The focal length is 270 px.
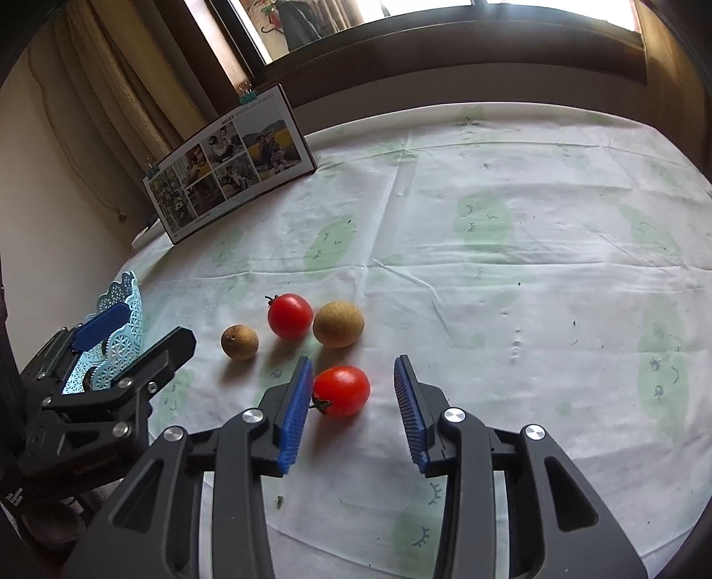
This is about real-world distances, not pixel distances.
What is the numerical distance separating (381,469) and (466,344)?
7.5cm

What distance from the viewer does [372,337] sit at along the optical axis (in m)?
0.154

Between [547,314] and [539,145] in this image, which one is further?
[539,145]

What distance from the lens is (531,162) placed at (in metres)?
0.202

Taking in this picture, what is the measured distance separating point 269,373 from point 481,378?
0.125 meters

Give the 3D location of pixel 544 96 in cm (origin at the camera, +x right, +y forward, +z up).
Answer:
(43.9, 38.8, 45.5)

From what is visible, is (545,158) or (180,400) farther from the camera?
(545,158)

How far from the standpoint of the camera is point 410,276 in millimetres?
172

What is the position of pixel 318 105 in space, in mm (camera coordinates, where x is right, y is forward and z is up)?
(-94, 596, 498)

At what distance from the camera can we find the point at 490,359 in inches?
4.70

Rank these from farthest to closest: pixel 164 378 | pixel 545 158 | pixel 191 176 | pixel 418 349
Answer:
pixel 191 176
pixel 545 158
pixel 418 349
pixel 164 378

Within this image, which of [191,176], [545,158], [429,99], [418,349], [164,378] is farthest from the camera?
[429,99]

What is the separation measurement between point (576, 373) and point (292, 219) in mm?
275

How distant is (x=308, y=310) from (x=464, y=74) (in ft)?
2.086

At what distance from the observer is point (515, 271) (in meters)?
0.144

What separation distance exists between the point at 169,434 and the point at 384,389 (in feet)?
0.330

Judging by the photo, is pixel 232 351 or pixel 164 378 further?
pixel 232 351

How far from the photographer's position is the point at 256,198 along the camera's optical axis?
0.366 meters

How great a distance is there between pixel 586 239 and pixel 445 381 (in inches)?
5.48

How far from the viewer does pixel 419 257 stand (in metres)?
0.179

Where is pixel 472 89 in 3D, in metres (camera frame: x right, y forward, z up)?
(0.272, 0.453, 0.468)

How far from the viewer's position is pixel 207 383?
0.176 metres

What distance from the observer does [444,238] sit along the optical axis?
0.181 meters
